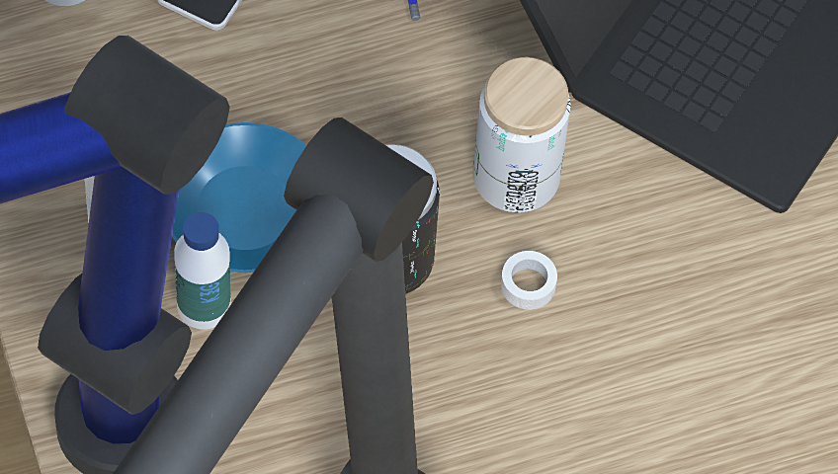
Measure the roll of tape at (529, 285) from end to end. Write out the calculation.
Physical size ≈ 5.2 cm
Edge pixels: (529, 251), (529, 308)
Apparent size = 308 − 251 = 57 px
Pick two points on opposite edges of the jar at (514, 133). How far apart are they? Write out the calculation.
Physical size ≈ 7.6 cm
Edge pixels: (477, 130), (565, 139)
Apparent size = √((565 − 477)² + (139 − 130)²) = 88 px
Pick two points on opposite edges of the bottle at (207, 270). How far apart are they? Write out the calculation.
Physical size ≈ 4.6 cm
Edge pixels: (175, 272), (229, 269)
Apparent size = √((229 − 175)² + (272 − 269)²) = 54 px
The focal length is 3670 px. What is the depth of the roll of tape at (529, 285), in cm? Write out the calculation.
Distance = focal length × physical size ÷ apparent size = 3670 × 5.2 ÷ 57 = 334.8 cm
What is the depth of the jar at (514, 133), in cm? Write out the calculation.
Distance = focal length × physical size ÷ apparent size = 3670 × 7.6 ÷ 88 = 317.0 cm
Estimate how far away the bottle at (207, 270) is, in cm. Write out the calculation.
Distance = focal length × physical size ÷ apparent size = 3670 × 4.6 ÷ 54 = 312.6 cm
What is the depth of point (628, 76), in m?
3.317
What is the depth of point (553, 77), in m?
3.152
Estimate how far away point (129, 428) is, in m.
3.077
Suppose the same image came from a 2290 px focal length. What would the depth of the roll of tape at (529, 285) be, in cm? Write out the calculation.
Distance = focal length × physical size ÷ apparent size = 2290 × 5.2 ÷ 57 = 208.9 cm
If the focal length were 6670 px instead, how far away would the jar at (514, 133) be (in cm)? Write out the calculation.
Distance = focal length × physical size ÷ apparent size = 6670 × 7.6 ÷ 88 = 576.0 cm
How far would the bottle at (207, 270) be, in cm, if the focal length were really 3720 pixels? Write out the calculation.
Distance = focal length × physical size ÷ apparent size = 3720 × 4.6 ÷ 54 = 316.9 cm
